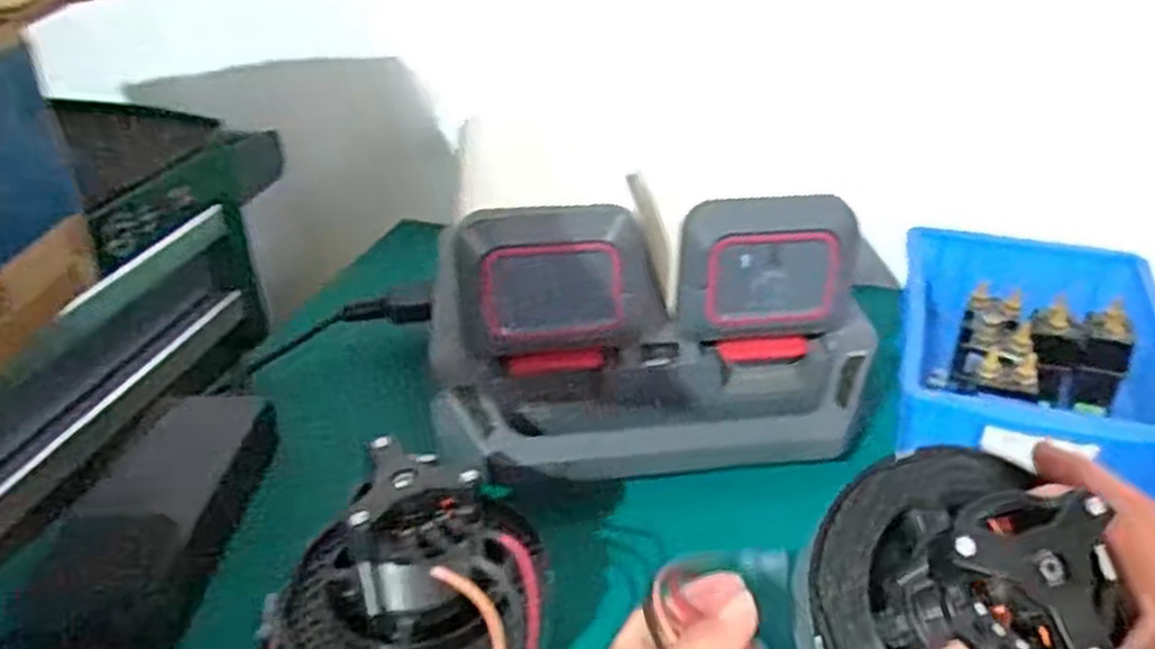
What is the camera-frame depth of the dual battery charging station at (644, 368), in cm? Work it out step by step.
Opposite edges: (428, 351), (877, 334)
True size parallel to the image plane: about 27.3 cm
Size in the image = sqrt((877 - 428)^2 + (351 - 334)^2) = 449 px
Focal length: about 890 px
Distance from the camera = focal length * true size / size in the image = 890 * 27.3 / 449 = 54.1 cm
